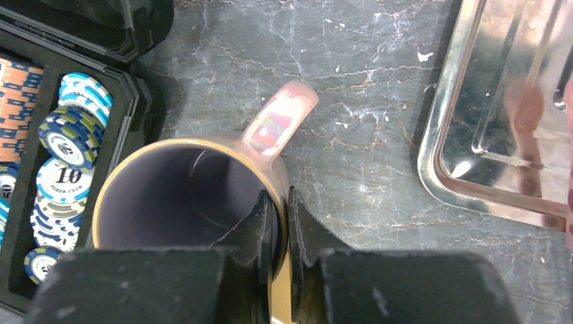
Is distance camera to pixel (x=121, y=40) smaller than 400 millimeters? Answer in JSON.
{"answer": true}
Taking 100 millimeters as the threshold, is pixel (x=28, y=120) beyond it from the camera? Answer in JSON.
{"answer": true}
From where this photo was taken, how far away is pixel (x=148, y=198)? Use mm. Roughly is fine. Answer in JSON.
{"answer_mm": 152}
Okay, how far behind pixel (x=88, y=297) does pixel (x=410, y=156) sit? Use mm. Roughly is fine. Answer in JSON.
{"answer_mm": 195}
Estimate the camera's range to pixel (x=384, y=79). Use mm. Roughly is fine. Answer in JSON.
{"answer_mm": 220}
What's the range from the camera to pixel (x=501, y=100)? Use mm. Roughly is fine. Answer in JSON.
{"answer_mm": 212}
